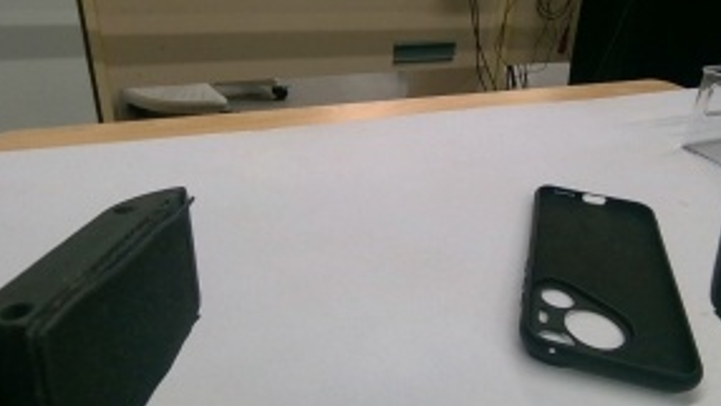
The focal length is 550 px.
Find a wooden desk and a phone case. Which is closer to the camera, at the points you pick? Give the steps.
Wooden desk: at (303, 11), depth ≈ 146.9 cm
Phone case: at (603, 281), depth ≈ 29.6 cm
Comparison: 29.6 < 146.9
Closer to the camera: phone case
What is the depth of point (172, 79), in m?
1.422
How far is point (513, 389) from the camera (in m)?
0.227
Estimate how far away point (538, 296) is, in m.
0.283
